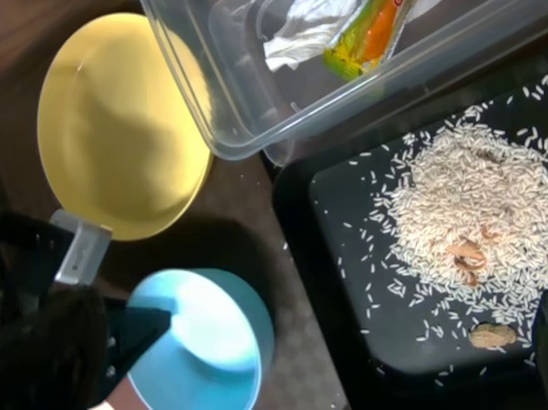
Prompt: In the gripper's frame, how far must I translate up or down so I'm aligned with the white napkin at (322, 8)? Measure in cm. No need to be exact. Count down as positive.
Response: -5

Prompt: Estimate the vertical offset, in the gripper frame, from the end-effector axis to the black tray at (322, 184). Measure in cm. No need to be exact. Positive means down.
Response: 7

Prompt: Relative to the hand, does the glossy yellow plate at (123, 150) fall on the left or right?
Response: left

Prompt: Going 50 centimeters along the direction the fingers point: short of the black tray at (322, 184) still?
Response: Nope

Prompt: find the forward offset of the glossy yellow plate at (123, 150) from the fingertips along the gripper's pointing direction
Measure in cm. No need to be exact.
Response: 27

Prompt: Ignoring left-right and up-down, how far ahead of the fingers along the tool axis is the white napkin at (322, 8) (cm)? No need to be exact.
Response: 23

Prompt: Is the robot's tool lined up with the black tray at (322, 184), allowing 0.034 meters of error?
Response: Nope

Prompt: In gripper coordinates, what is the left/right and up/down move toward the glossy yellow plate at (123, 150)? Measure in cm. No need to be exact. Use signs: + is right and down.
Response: (-17, 7)

